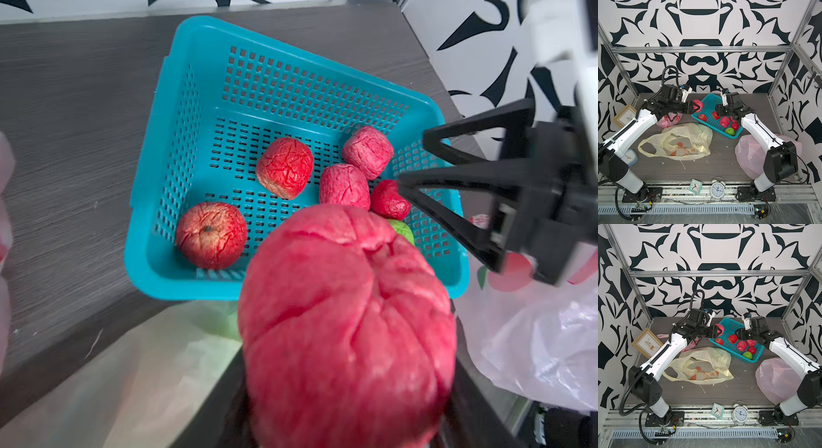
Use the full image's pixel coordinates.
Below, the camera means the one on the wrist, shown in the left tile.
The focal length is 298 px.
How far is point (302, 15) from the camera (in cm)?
53.8
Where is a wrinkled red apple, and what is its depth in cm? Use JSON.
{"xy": [346, 337], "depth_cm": 6.6}
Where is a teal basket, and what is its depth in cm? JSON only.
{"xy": [155, 188], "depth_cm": 23.8}
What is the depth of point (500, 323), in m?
0.341
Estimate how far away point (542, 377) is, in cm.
32.4
